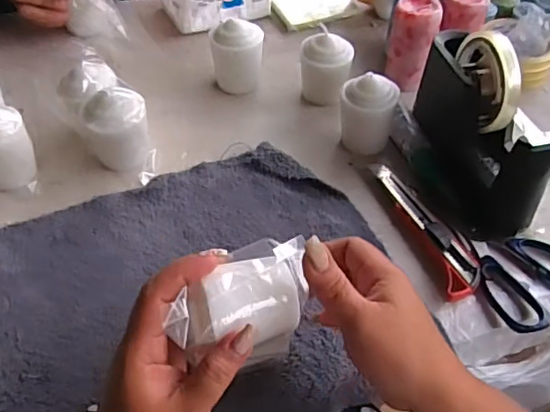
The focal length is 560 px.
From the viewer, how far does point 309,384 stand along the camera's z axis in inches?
16.07

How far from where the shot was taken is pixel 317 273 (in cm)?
31.3

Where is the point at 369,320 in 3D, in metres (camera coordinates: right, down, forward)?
(0.053, 0.064, 0.310)

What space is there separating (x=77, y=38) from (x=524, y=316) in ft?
1.958

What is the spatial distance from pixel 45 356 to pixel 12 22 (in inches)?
18.98

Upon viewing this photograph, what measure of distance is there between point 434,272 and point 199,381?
0.239m

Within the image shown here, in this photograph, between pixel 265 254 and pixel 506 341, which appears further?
pixel 506 341

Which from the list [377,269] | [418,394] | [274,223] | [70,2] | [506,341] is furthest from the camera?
[70,2]

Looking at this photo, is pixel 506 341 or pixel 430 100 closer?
pixel 506 341

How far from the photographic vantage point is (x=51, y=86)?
568mm

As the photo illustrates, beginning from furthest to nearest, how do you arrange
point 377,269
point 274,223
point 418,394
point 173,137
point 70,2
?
point 70,2, point 173,137, point 274,223, point 377,269, point 418,394

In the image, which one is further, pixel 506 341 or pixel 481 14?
pixel 481 14

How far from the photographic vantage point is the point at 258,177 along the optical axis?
546mm

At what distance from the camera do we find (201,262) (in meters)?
0.331

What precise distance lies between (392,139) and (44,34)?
0.449 m

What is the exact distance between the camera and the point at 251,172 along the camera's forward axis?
1.808 ft

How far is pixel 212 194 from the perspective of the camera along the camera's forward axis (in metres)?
0.533

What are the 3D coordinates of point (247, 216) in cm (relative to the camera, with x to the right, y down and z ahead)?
(-2.4, 1.0, 51.5)

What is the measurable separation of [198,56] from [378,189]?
0.925 ft

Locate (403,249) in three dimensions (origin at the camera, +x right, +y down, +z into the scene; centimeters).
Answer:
(11.3, 3.8, 48.7)

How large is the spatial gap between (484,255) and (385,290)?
0.630ft

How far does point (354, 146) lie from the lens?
1.895 feet

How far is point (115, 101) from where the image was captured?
0.514 m
